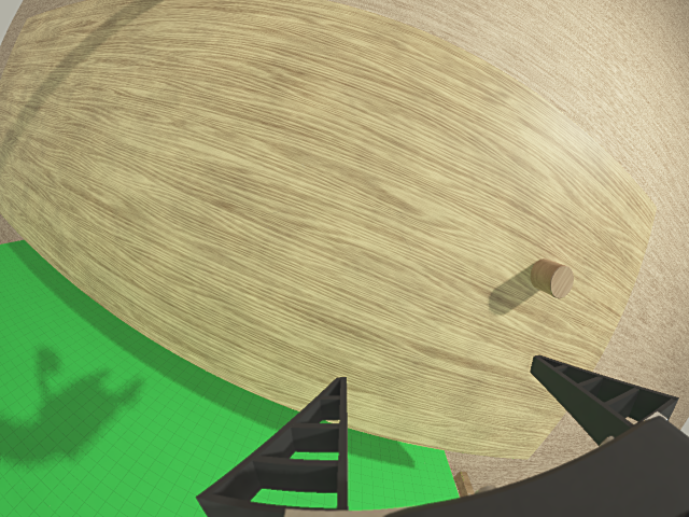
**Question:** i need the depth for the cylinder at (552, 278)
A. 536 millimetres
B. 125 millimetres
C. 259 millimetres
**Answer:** C.

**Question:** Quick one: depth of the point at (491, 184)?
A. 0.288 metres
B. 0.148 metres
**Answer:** A.

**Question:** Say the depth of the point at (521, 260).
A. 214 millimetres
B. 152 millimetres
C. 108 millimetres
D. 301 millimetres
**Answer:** D.

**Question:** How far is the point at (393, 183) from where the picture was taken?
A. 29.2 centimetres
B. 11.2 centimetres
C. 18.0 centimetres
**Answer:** A.

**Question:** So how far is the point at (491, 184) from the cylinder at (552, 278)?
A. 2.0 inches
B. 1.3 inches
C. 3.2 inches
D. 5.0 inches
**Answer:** D.

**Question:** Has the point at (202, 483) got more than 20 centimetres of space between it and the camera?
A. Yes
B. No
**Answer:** A.

